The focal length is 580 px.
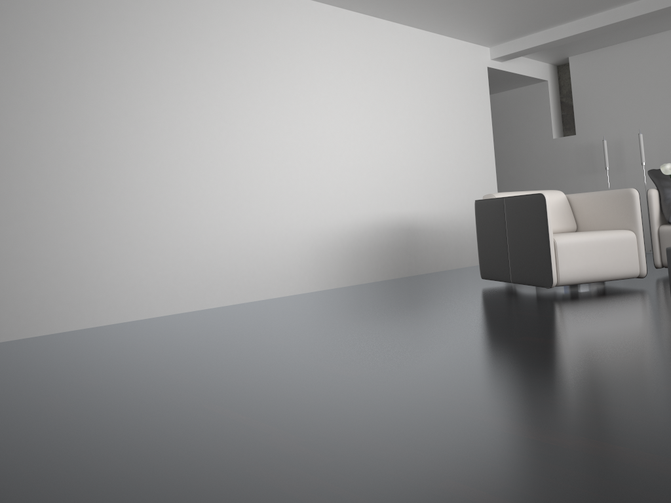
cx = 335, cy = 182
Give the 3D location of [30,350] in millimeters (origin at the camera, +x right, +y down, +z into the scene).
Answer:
(-1550, 857, 2933)

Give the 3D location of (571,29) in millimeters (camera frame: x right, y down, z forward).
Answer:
(2476, -1611, 6065)

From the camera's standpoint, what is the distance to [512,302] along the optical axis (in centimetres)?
352

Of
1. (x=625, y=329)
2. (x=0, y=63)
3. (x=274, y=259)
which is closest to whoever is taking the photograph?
(x=625, y=329)

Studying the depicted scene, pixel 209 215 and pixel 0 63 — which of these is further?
pixel 209 215

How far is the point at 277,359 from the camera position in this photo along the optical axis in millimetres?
2382

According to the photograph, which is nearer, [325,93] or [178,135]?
[178,135]

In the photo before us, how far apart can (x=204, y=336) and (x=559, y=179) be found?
587cm

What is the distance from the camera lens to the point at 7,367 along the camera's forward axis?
101 inches

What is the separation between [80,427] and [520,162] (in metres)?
7.18

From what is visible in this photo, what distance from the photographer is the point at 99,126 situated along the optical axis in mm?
3719

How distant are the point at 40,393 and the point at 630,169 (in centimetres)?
670

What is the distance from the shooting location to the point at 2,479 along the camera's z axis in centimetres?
134

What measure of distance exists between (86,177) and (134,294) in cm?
81

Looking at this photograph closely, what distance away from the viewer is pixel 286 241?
461cm

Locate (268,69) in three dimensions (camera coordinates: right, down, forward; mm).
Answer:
(-541, -908, 4651)

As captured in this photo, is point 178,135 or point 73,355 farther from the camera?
point 178,135

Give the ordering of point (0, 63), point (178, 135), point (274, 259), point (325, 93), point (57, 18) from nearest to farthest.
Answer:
point (0, 63) < point (57, 18) < point (178, 135) < point (274, 259) < point (325, 93)

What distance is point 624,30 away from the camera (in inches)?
255

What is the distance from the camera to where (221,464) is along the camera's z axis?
4.44 feet

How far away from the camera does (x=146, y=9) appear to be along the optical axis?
13.2 ft

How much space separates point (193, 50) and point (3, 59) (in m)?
1.26

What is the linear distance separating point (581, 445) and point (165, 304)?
10.1 ft
